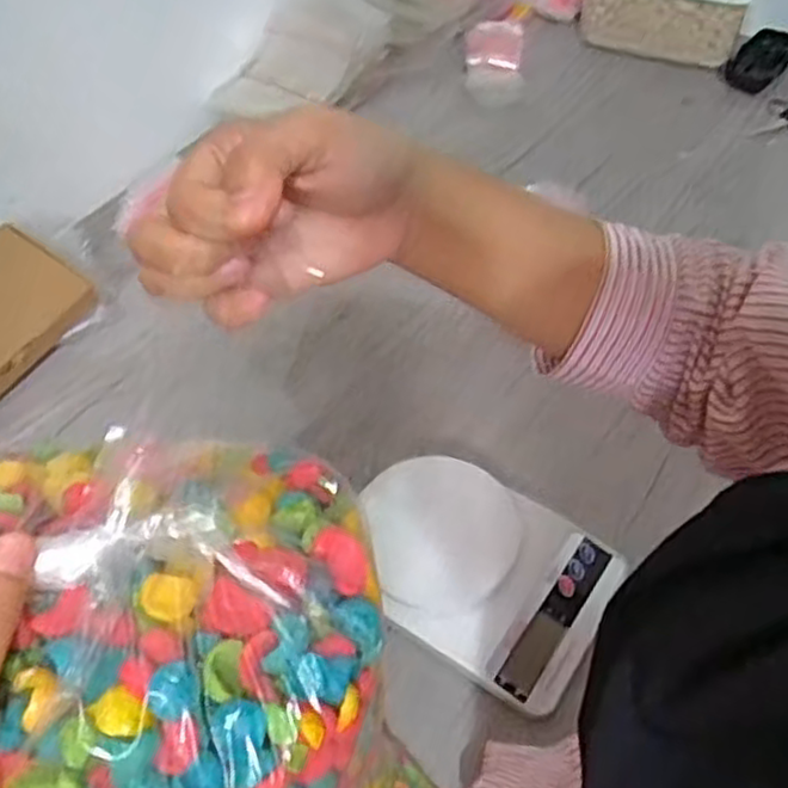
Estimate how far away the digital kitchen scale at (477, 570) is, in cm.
54.3
